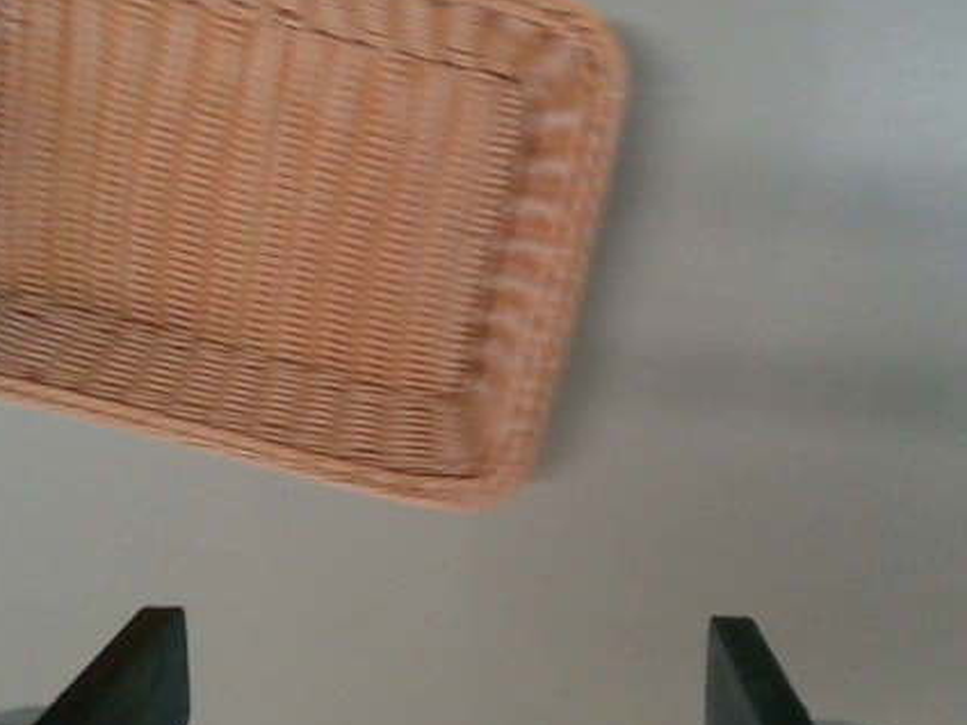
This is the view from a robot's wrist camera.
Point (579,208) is 6.5 centimetres above the table.
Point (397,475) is 5.8 centimetres above the table.
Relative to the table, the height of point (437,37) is 2.8 centimetres.
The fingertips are 31.7 centimetres off the table.
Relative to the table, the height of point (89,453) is 0.0 centimetres.
